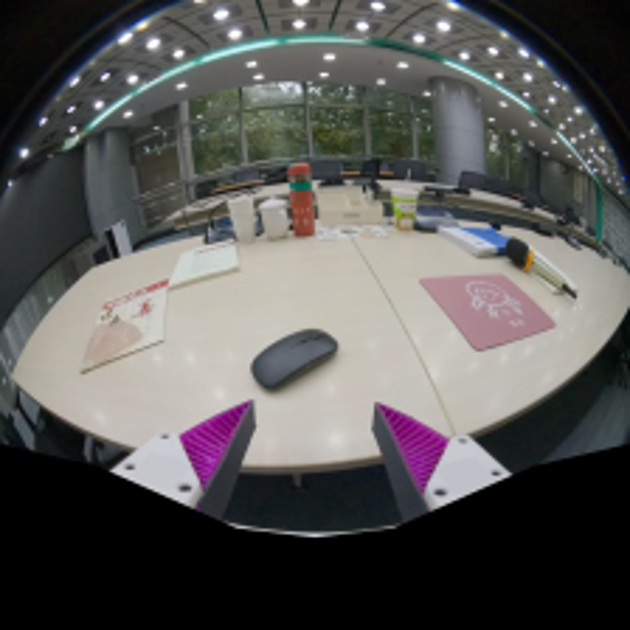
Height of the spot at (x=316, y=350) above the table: 0.8 inches
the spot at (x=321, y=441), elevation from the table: 0.0 inches
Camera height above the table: 8.8 inches
